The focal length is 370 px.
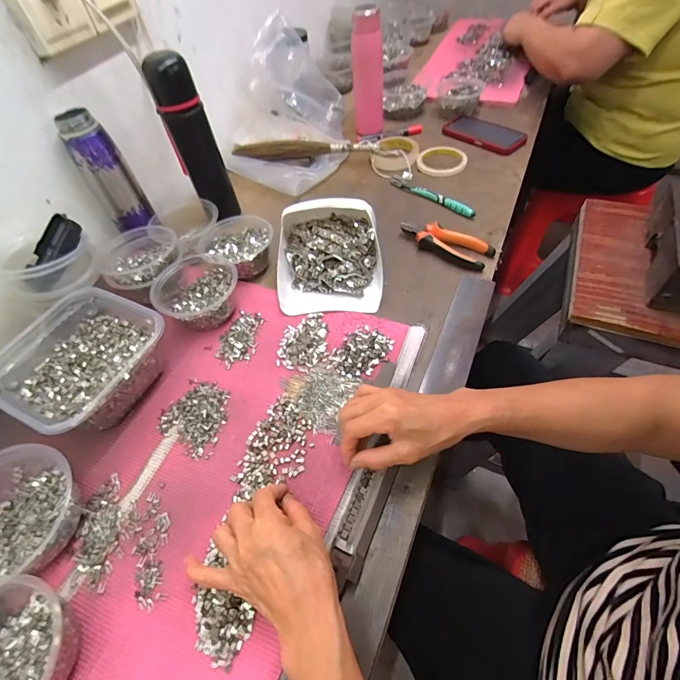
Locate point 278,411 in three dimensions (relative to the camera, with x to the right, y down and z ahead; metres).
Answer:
(-0.073, 0.086, 0.446)

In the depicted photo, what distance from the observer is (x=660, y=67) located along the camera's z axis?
2.703 feet

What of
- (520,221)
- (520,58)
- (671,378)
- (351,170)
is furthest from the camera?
(520,221)

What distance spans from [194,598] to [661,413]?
465 mm

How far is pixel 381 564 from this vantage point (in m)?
0.359

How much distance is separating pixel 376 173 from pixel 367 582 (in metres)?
0.696

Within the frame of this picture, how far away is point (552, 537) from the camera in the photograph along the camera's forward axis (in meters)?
0.520

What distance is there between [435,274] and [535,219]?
0.860 metres

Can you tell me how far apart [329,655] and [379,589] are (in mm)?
97

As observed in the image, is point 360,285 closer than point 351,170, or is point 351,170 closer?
point 360,285

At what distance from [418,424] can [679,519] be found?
0.411m

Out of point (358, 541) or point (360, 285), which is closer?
point (358, 541)

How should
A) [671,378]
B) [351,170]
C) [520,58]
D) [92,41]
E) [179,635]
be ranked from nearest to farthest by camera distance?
1. [179,635]
2. [671,378]
3. [92,41]
4. [351,170]
5. [520,58]

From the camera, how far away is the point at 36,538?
359 mm

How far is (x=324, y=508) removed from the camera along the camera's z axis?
380mm

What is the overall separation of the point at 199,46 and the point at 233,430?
74.0 cm

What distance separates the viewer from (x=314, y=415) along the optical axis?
0.438m

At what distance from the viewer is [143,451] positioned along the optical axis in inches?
17.18

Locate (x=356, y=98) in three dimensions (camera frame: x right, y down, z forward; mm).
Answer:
(39, -562, 866)

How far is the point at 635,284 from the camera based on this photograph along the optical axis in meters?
0.562

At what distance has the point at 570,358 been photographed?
2.001 feet

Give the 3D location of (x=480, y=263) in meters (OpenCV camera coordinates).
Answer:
(0.211, -0.114, 0.557)

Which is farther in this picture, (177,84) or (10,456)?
(177,84)
